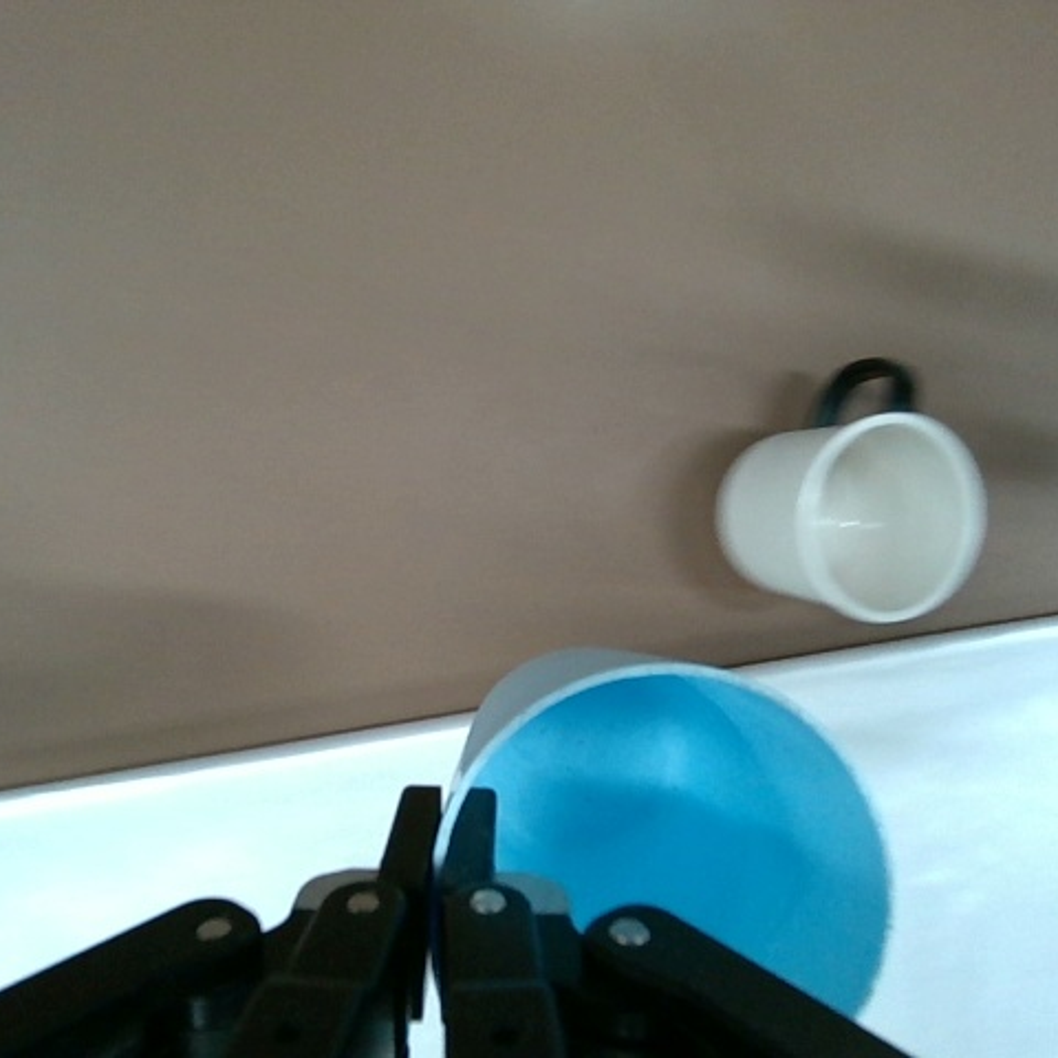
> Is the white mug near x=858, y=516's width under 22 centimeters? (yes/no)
Yes.
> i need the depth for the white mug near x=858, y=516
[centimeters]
45.5
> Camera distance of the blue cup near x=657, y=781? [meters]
0.197
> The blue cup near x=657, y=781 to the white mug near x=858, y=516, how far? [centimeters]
30.8
